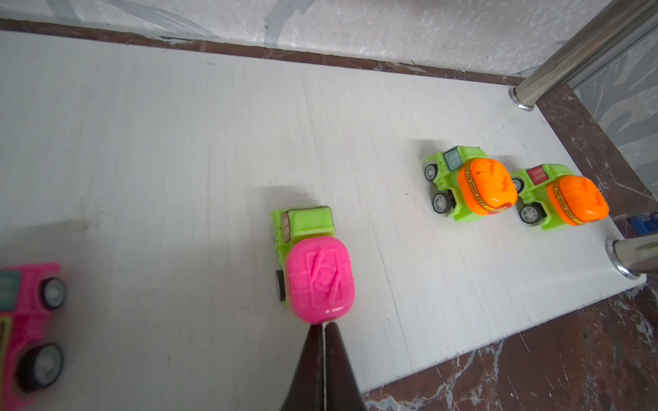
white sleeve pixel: white sleeve not visible
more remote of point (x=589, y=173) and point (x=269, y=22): point (x=589, y=173)
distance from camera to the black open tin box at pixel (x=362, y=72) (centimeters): black open tin box not found
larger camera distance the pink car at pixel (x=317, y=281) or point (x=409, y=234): point (x=409, y=234)
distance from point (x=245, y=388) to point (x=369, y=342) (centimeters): 5.7
